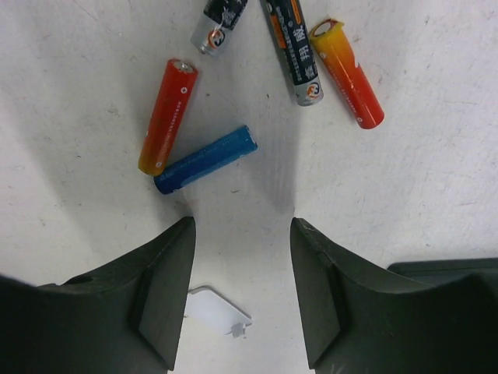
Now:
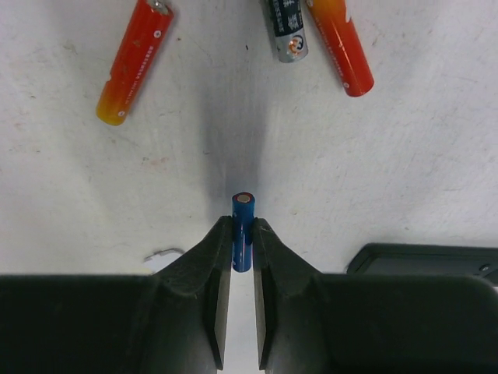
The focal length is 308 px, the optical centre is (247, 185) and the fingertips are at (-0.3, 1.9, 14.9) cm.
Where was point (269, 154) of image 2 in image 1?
[292, 187]
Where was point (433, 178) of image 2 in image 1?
[447, 195]
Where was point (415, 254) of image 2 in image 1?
[439, 270]
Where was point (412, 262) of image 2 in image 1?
[437, 278]
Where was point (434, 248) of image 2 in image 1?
[456, 263]
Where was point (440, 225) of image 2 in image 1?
[459, 239]
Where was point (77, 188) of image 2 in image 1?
[114, 235]
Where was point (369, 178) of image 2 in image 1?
[386, 200]
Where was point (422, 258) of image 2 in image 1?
[447, 273]
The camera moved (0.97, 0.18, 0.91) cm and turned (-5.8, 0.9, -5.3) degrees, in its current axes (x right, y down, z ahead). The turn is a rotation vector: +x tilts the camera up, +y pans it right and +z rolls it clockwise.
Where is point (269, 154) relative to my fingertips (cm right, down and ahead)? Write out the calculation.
Match in image 1: (292, 187)
Lens distortion: small
With the camera's turn undone = (292, 187) rotated by (5.8, -0.9, 5.3) degrees = (288, 160)
Parallax in x = 288 - 269 = 19 px
Pixels from centre = 288 - 247 = 41 px
Depth = (focal length * move right - pixels from centre * move ahead) / parallax = (308 * 0.97 - 41 * 0.91) / 19 = (298.76 - 37.31) / 19 = 261.45 / 19 = 13.8 cm
Right of the camera = (x - centre x) * depth / focal length = (269 - 247) * 13.8 / 308 = 1.0 cm
Down from the camera = (y - centre y) * depth / focal length = (154 - 185) * 13.8 / 308 = -1.4 cm
From the fingertips = (right, down, depth) - fingertips = (1.0, -1.4, 13.8) - (-0.3, 1.9, 14.9) = (1.3, -3.3, -1.1) cm
Would the fingertips close on that exact spot? no
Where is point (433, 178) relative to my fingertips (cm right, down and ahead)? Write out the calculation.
Match in image 1: (447, 195)
Lens distortion: small
With the camera's turn undone = (447, 195) rotated by (5.8, -0.9, 5.3) degrees = (440, 182)
Parallax in x = 440 - 433 = 7 px, too small to triangulate
Estimated depth ~ 15.7 cm
Right of the camera = (x - centre x) * depth / focal length = (433 - 247) * 15.7 / 308 = 9.5 cm
Down from the camera = (y - centre y) * depth / focal length = (178 - 185) * 15.7 / 308 = -0.4 cm
From the fingertips = (right, down, depth) - fingertips = (9.5, -0.4, 15.7) - (-0.3, 1.9, 14.9) = (9.8, -2.3, 0.8) cm
Would the fingertips close on that exact spot? no
